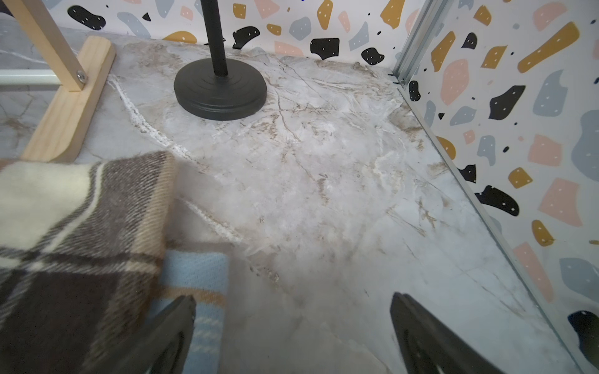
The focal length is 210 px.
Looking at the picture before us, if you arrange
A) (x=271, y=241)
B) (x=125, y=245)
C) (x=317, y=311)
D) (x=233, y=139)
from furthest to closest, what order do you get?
(x=233, y=139)
(x=271, y=241)
(x=317, y=311)
(x=125, y=245)

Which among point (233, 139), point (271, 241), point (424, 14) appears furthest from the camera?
point (424, 14)

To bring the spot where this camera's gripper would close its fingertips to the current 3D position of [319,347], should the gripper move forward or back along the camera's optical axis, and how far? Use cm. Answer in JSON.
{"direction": "forward", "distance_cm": 3.7}

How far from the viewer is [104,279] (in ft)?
0.342

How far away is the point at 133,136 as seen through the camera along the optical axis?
205 mm

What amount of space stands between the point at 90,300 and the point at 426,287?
0.212 meters

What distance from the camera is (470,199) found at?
9.08 inches

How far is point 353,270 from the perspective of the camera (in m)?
0.163

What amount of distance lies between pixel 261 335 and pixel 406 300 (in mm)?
91

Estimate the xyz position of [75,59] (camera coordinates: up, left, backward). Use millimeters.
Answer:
(118, 220, -209)

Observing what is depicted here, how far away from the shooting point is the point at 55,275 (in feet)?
0.341

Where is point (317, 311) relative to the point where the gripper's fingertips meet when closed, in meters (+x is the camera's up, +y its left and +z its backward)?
(-0.030, -0.015, -0.048)

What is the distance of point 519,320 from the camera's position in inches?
6.37

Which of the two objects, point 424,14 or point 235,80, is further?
point 424,14

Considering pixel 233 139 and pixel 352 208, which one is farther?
pixel 233 139

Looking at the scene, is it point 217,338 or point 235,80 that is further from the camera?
point 235,80

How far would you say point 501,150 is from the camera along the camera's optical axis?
0.275m

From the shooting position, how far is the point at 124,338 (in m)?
0.095

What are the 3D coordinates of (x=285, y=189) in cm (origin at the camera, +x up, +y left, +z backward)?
(-0.3, 0.9, -19.7)

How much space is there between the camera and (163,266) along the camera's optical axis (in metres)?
0.125

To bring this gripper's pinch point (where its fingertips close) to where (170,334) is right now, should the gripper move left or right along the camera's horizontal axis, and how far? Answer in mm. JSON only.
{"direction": "left", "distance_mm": 47}

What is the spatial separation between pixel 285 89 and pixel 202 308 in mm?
262

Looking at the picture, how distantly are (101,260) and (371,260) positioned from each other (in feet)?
0.575

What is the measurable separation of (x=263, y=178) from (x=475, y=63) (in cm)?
35.1

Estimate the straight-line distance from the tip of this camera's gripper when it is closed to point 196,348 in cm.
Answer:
6.2

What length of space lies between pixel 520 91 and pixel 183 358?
1.330 ft

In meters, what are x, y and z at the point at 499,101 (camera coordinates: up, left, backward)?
(0.104, -0.271, -0.278)
